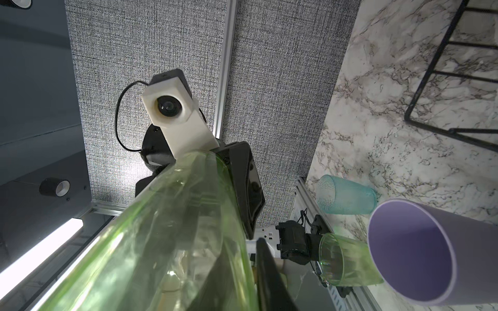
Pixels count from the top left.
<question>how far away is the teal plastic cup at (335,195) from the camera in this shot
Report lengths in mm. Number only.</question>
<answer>341</answer>
